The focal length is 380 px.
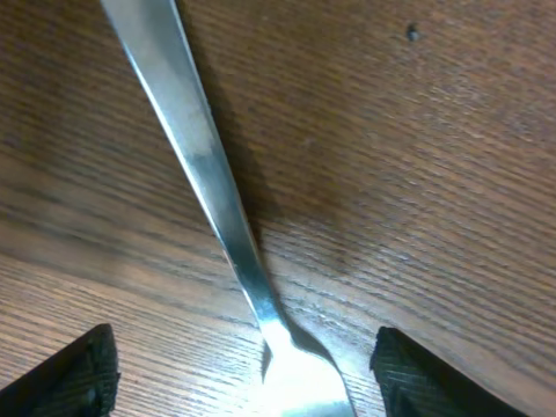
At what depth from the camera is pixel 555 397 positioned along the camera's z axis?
13.5 cm

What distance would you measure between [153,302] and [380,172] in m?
0.079

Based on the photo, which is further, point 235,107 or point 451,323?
point 451,323

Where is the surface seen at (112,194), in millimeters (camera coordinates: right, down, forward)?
(-48, -4, 105)

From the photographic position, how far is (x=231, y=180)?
10.7 centimetres

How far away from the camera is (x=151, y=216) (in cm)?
10.7

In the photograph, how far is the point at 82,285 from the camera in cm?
10.8

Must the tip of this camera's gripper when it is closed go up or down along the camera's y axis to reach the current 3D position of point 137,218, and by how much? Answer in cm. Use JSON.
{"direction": "up", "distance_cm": 3.2}

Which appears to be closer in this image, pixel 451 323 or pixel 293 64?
pixel 293 64

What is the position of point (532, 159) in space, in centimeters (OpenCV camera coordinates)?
(7.5, -1.5, 11.8)

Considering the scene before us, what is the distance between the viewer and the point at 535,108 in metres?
0.115

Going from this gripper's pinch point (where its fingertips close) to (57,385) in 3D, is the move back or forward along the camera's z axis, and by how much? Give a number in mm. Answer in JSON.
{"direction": "back", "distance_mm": 32}

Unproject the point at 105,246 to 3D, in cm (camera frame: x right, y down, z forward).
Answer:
(-5.1, 1.1, 10.7)

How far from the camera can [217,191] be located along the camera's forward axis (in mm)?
107

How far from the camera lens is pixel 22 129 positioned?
3.86 inches

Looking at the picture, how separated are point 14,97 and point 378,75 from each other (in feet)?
0.332

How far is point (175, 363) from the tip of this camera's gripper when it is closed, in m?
0.036

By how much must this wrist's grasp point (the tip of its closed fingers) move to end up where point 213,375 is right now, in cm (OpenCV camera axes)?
(-1.2, 1.9, 2.4)

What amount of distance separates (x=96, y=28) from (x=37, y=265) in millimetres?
70

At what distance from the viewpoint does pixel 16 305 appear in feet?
0.351

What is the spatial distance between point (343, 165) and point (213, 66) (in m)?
0.046

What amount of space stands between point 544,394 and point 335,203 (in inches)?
3.90

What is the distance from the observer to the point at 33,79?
9.6 centimetres

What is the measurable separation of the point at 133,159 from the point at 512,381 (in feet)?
0.465
